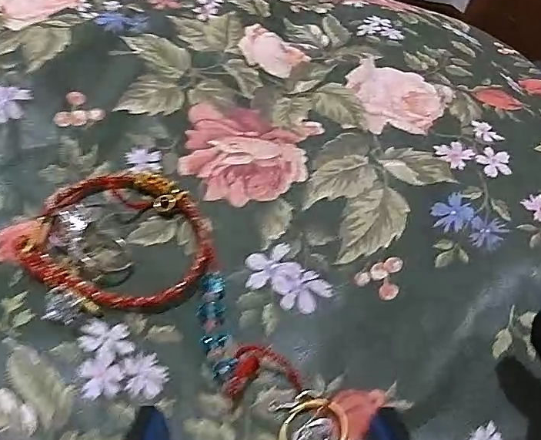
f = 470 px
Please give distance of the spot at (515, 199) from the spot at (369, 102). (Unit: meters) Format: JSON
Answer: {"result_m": 0.074}
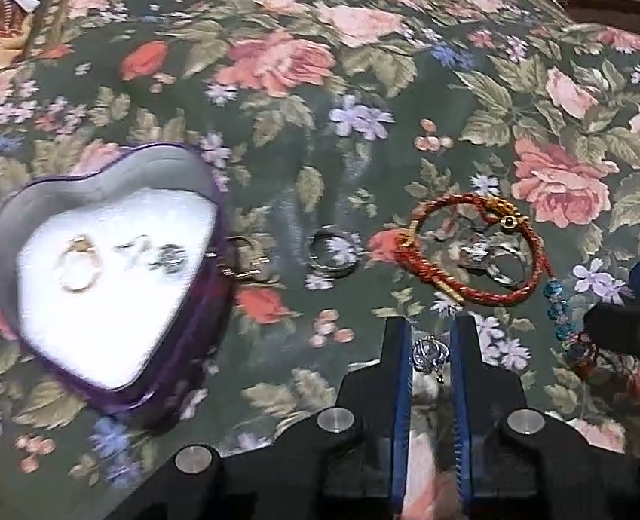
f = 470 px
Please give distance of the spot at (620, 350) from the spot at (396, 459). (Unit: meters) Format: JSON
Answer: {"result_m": 0.095}
